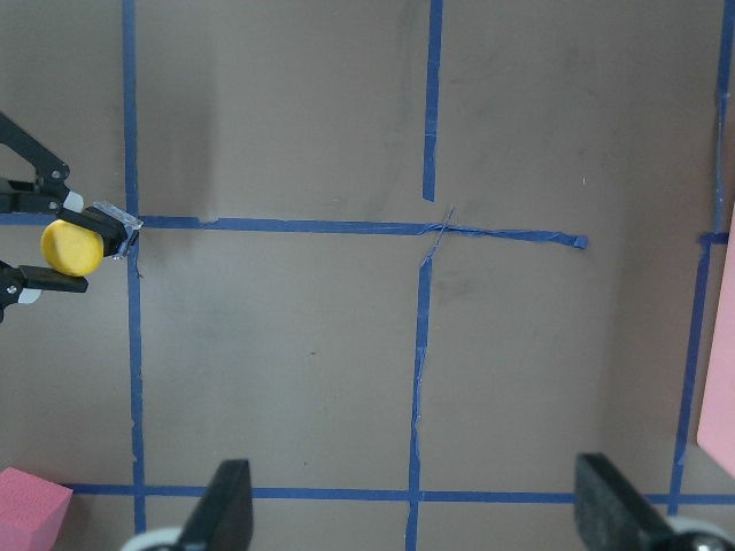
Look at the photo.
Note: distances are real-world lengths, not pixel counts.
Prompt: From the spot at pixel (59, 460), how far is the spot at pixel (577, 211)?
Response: 494 mm.

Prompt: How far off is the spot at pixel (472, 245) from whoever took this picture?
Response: 445 mm.

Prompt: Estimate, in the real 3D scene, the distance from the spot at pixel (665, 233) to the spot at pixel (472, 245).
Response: 163 mm.

